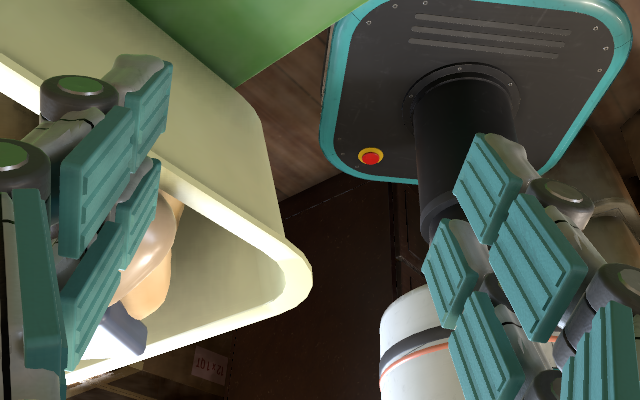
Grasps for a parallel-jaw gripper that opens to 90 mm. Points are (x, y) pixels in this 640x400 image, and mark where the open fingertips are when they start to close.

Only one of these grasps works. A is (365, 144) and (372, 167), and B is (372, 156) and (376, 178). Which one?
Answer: A

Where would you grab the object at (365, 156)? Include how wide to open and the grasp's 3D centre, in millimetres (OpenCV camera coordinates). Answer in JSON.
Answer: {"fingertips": [[355, 155], [385, 156]], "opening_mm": 57, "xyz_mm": [97, -83, 1089]}

